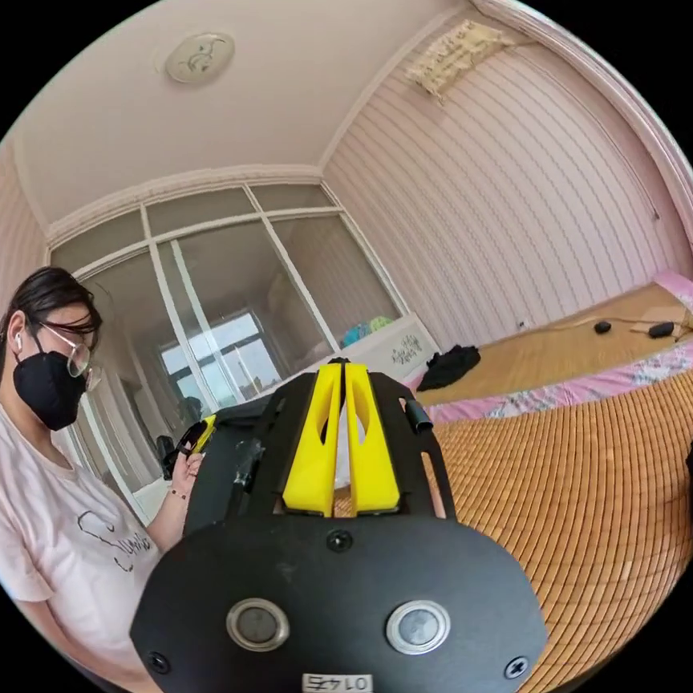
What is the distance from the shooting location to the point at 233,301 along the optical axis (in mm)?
1639

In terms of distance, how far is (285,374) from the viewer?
5.555 ft

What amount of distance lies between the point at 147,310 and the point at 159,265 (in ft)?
1.216

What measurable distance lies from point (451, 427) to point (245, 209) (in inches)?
95.72

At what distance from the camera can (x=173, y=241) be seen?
4.782 feet

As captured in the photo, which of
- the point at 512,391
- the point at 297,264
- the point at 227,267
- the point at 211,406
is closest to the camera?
the point at 512,391

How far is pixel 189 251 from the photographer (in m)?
1.525

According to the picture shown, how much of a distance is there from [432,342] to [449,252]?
0.897 m

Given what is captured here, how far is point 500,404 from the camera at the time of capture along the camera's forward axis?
0.914m

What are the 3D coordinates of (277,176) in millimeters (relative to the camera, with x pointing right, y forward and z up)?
(-749, 2045, 1905)

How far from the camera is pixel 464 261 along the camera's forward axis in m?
1.752

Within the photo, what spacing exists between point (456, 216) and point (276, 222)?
1676 mm

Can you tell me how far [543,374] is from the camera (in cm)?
87.3

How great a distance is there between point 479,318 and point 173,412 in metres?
2.581

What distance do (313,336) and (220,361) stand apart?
2.513 feet

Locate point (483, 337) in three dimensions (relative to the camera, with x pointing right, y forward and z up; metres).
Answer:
(1.262, 1.870, 0.103)

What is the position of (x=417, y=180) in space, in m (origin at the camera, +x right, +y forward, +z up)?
(0.649, 1.707, 1.521)

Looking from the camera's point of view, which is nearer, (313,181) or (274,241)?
(274,241)

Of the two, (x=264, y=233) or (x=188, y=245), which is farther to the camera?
(x=264, y=233)

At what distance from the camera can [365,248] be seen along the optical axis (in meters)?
2.399

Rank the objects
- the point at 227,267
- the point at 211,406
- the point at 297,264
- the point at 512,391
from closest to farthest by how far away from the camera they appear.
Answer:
the point at 512,391, the point at 211,406, the point at 227,267, the point at 297,264

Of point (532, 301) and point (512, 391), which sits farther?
point (532, 301)

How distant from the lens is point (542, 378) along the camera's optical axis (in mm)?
853
